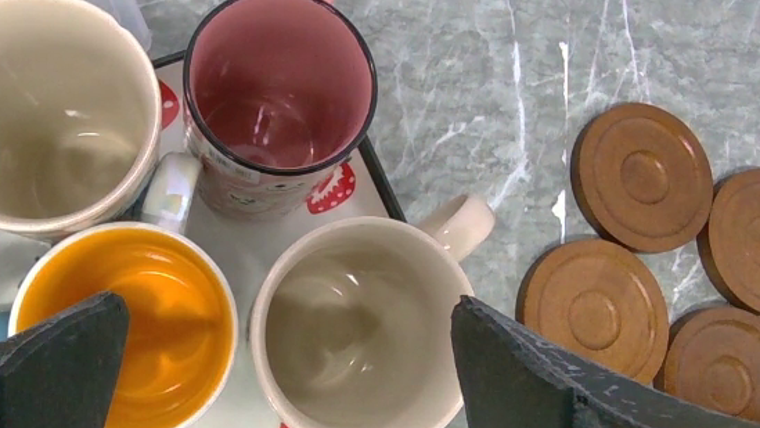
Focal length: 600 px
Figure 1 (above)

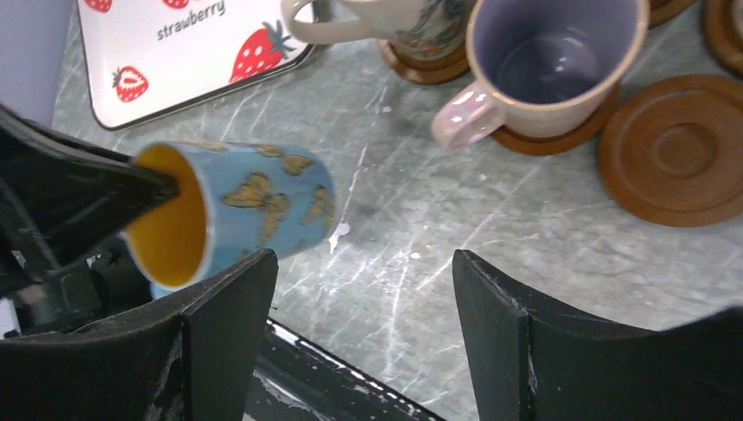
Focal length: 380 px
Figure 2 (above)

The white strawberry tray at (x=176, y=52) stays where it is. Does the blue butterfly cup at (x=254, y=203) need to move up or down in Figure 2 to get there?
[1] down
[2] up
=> [2] up
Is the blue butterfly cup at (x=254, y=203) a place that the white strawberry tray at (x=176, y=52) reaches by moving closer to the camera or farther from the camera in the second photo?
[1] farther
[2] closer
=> [2] closer
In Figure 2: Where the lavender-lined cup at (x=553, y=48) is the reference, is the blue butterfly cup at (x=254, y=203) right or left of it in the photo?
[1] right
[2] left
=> [2] left
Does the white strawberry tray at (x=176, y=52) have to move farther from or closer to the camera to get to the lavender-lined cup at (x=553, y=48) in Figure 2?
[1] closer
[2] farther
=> [1] closer
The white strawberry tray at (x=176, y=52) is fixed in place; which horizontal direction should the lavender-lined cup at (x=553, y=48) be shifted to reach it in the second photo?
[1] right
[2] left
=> [2] left
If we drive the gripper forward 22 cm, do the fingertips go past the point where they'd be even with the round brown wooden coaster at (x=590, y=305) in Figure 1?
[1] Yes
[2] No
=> [1] Yes
